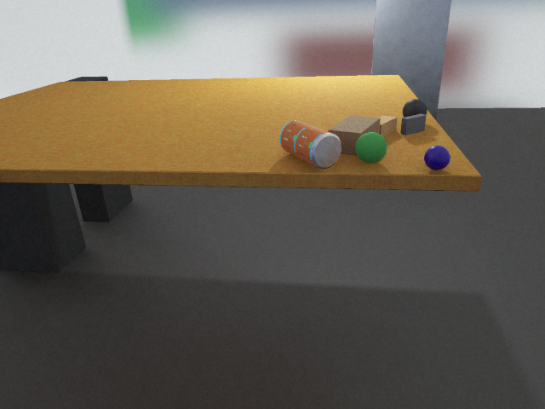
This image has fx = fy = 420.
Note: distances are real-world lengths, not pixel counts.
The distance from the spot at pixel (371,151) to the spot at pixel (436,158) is 0.109m.
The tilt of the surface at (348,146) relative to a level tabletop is 90 deg.
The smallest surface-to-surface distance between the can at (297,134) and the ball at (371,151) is 0.028m.
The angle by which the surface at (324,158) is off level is 90 deg.
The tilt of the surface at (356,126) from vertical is 90 deg.
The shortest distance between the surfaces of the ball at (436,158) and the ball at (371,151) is 0.066m.
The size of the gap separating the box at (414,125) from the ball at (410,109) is 0.033m.
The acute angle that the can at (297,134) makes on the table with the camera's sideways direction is 62 deg.
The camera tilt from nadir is 65 deg.
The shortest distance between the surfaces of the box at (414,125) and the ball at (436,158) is 0.191m.
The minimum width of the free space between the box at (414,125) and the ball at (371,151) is 0.170m.
